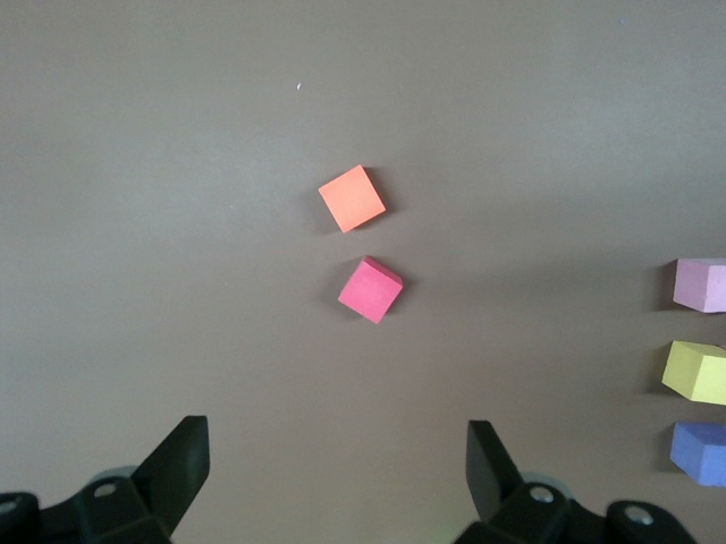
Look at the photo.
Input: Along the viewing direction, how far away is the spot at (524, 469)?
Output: 65.5 cm.
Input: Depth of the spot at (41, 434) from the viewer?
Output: 67.2 cm.
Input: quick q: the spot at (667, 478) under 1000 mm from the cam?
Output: Yes.
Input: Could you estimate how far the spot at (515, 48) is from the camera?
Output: 54.7 cm.
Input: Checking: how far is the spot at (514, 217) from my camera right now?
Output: 58.6 cm.
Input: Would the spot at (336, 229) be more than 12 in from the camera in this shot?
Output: Yes.
